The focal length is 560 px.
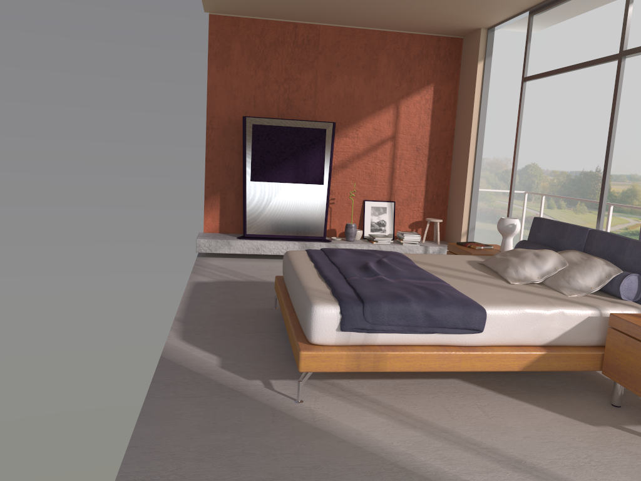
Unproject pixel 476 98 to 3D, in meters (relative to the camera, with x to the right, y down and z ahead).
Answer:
(2.06, -1.88, 7.33)

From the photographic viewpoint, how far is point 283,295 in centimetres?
435

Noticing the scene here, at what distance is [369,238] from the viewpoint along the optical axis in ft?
25.3

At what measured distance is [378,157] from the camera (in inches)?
309

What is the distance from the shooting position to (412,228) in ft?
26.5

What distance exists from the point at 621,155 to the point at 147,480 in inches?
905

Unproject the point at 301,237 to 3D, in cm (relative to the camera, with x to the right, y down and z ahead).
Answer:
(-25, -4, 737)

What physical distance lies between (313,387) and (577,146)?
21.8m

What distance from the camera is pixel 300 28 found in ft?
24.3

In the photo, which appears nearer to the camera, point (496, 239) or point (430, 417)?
point (430, 417)

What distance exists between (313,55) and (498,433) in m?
5.83

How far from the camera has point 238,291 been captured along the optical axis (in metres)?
5.64

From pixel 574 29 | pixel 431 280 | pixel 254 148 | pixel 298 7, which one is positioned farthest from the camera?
pixel 574 29

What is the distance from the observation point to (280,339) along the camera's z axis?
4262 mm

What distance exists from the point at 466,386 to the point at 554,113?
846 inches

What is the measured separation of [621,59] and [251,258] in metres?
4.73

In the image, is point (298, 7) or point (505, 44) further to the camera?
point (505, 44)

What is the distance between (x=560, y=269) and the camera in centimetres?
403

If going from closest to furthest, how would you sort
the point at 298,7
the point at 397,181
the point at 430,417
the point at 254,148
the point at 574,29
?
the point at 430,417, the point at 298,7, the point at 254,148, the point at 397,181, the point at 574,29

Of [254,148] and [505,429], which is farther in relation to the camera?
[254,148]

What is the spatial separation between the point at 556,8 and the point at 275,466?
5.82 m

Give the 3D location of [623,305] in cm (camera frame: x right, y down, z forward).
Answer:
(194, 42, 356)

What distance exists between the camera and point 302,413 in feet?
10.0
